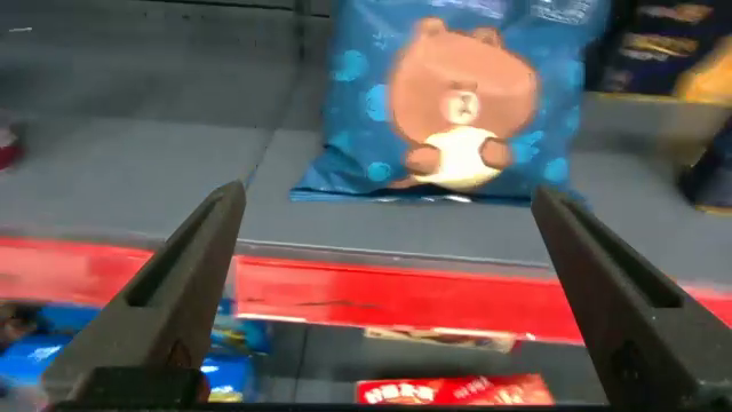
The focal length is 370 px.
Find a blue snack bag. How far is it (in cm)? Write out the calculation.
Position in the image: (453, 102)
Opposite edges: (326, 100), (581, 100)
Apparent size = 581 - 326 = 255 px
Real size ≈ 16.5 cm
Depth = focal length · real size / apparent size = 370 · 16.5 / 255 = 23.9 cm
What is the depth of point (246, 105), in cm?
36.5
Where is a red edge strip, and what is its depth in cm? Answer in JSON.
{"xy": [54, 270], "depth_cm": 24.4}
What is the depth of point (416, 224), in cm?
25.5
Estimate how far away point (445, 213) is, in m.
0.264
